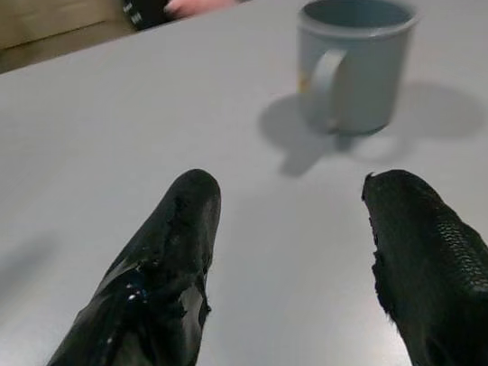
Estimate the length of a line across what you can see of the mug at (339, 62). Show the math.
True span ≈ 7.2 cm
Edge pixels: (298, 56), (401, 72)
Apparent span = √((401 - 298)² + (72 - 56)²) = 104 px
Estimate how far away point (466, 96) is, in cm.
30.9
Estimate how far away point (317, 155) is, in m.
0.262
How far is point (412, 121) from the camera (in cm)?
28.6
